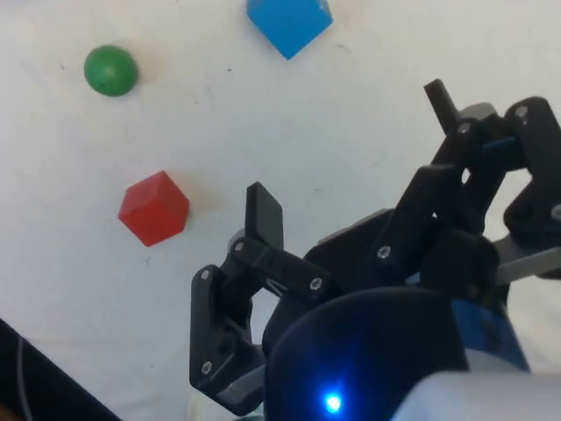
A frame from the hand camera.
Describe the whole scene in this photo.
A black two-fingered robot gripper with a glowing blue light reaches over a white surface. A red cube, a green ball and a partly visible blue block lie on the surface in front of it. None of these objects is being held by the gripper.

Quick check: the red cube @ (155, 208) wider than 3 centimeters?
yes

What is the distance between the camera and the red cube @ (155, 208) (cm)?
The camera is 53.6 centimeters from the red cube @ (155, 208).

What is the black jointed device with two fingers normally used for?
It is a robotic gripper, used for grasping and moving objects.

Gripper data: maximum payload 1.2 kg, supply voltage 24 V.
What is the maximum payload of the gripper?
The gripper's maximum payload is 1.2 kg.

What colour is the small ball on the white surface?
Green

